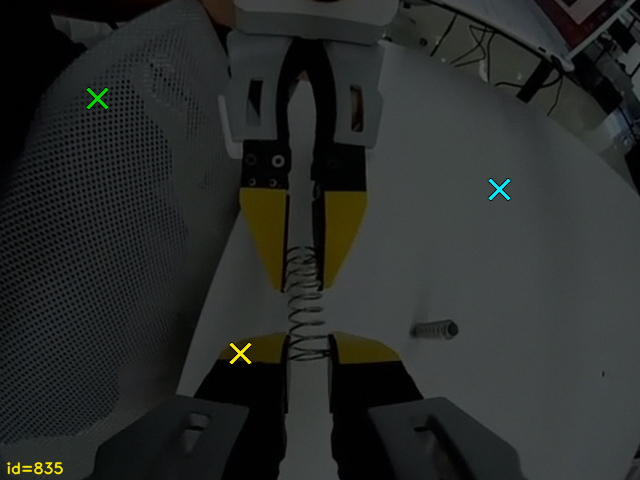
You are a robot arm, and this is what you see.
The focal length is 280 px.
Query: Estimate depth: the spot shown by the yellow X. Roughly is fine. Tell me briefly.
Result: Estimated at 9 centimeters.
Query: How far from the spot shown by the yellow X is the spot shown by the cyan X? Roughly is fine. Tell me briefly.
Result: 35 centimeters or so.
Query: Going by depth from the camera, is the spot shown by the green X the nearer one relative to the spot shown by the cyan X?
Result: Yes
